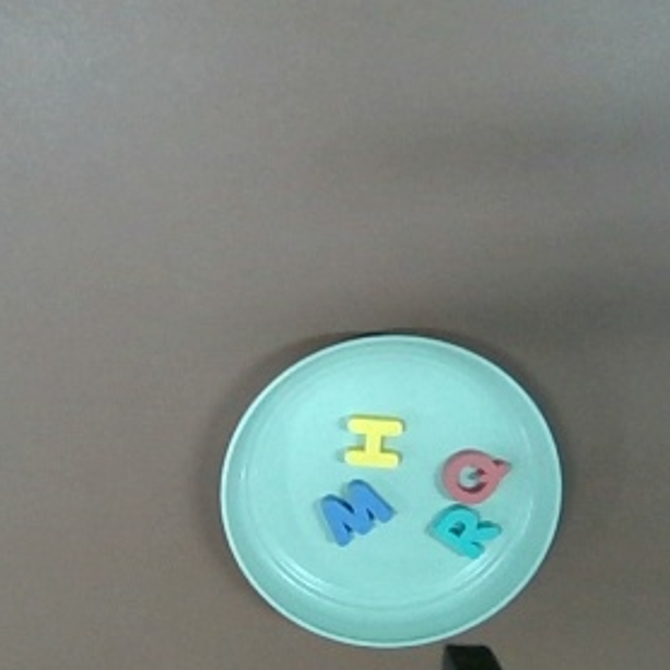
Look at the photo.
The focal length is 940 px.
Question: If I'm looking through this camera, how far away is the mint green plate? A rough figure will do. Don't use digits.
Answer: five hundred eighty-seven millimetres

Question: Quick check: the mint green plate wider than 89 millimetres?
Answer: yes

